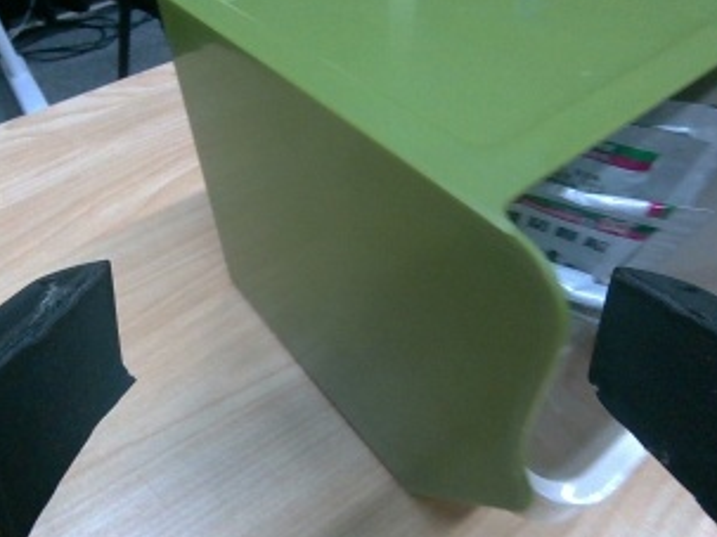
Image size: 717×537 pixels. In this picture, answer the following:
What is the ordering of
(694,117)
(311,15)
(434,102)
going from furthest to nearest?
(694,117)
(311,15)
(434,102)

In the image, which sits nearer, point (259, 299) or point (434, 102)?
point (434, 102)

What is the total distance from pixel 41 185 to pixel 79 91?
142.4 centimetres

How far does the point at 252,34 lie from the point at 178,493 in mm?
149

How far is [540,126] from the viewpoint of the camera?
0.095 m

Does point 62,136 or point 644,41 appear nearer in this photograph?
point 644,41

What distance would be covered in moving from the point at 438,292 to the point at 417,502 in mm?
106

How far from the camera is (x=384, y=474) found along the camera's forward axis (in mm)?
181

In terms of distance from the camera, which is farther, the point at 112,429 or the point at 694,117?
the point at 112,429

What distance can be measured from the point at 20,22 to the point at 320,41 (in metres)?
1.999

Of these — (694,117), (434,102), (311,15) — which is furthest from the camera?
(694,117)

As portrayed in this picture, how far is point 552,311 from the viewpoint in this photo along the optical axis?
7.8 centimetres

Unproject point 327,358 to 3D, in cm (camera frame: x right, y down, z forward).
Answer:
(-1.1, 3.0, 17.2)

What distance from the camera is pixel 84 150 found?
29.3cm

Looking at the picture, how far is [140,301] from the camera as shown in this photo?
22.4 cm

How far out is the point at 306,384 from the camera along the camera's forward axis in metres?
0.201

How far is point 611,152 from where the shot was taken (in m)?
0.161

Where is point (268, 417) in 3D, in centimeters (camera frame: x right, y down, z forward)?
(-3.4, 5.7, 19.2)

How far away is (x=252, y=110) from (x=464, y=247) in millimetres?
68

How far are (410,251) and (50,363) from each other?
2.52 inches

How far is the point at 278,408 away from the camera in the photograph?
195mm

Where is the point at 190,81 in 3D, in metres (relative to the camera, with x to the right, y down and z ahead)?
(-0.049, -0.055, 0.147)

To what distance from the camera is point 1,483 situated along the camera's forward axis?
0.189ft
